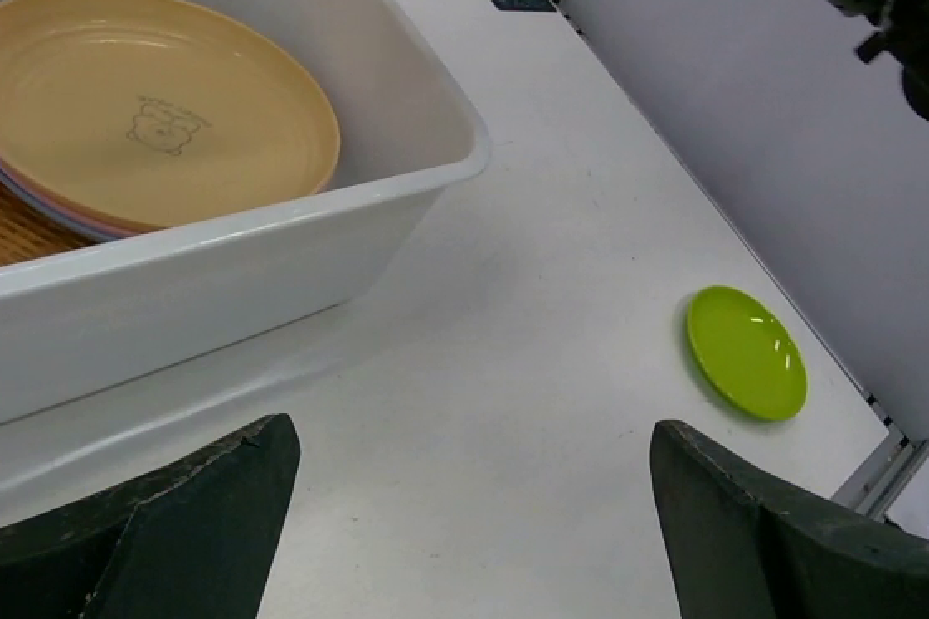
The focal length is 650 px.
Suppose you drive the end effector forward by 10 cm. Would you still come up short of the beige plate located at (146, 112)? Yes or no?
yes
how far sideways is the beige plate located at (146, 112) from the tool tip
8.1 in left
